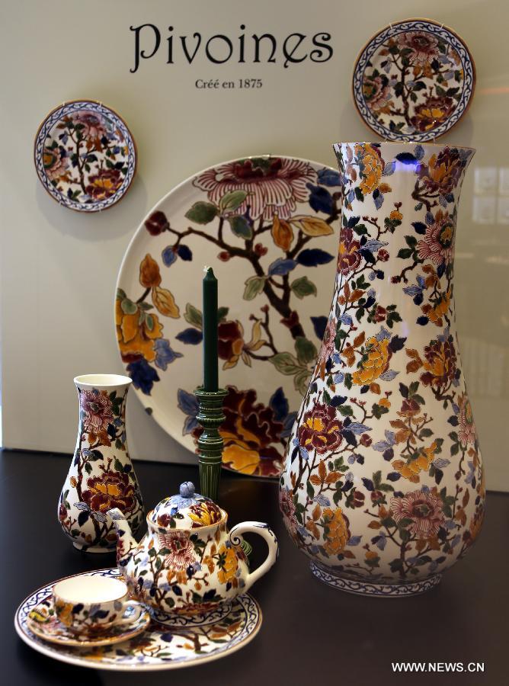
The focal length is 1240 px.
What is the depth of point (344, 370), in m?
1.79
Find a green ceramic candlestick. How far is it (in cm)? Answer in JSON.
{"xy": [209, 440], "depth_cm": 192.3}
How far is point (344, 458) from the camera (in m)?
1.76
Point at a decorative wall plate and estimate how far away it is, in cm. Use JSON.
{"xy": [255, 298], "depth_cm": 238.4}
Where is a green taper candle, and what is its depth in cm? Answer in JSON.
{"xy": [210, 331], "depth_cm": 187.7}
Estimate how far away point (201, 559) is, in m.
1.71
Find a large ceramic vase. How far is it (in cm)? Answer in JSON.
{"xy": [387, 386], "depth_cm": 176.1}
